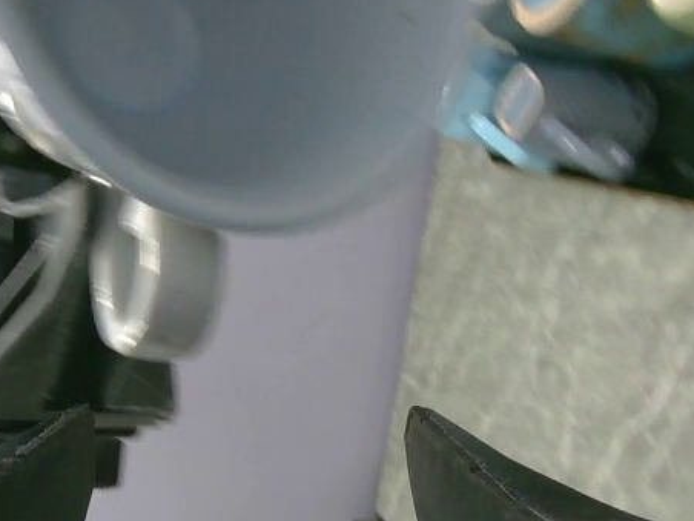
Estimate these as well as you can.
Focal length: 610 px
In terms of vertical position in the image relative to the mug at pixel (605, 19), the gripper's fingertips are further down.
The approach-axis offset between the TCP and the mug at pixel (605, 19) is 12in.
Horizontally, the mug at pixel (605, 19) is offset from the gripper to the right.
